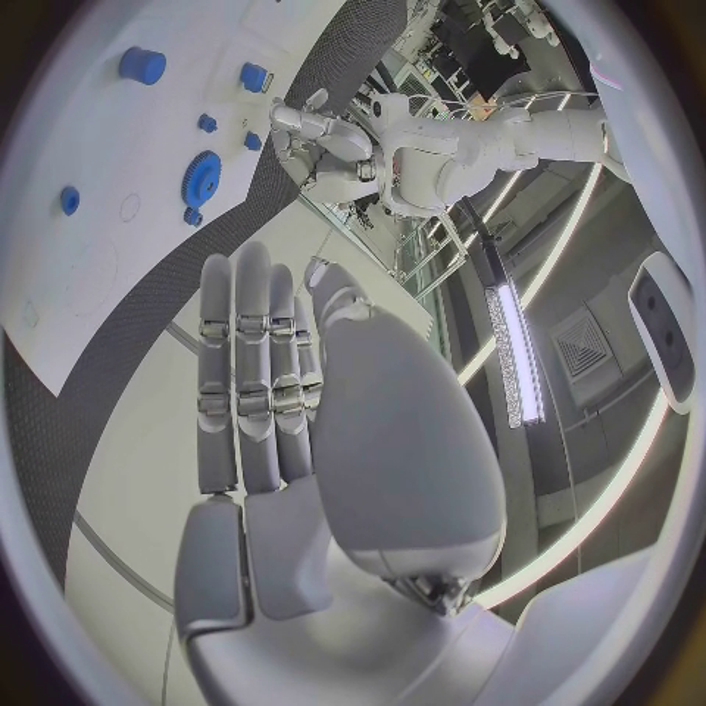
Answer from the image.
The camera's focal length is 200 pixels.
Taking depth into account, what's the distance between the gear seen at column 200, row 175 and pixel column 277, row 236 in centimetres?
103.6 centimeters
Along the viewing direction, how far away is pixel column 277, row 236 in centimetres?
109.4 centimeters
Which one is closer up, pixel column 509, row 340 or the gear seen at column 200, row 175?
the gear seen at column 200, row 175
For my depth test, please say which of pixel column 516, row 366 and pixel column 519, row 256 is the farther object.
pixel column 519, row 256
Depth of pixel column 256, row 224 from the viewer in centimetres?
49.4 centimeters
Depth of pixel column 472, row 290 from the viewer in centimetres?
253.3 centimeters
